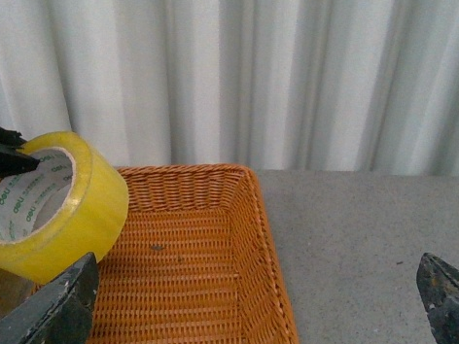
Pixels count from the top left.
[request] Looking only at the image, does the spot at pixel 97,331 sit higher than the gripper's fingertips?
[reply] No.
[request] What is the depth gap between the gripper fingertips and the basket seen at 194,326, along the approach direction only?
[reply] Something like 19.5 cm.
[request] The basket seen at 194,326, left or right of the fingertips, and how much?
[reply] Probably 3.3 cm left.
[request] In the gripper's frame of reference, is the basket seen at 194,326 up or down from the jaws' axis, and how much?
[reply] Move the gripper 27.0 cm down.
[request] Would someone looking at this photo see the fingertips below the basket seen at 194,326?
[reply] No.
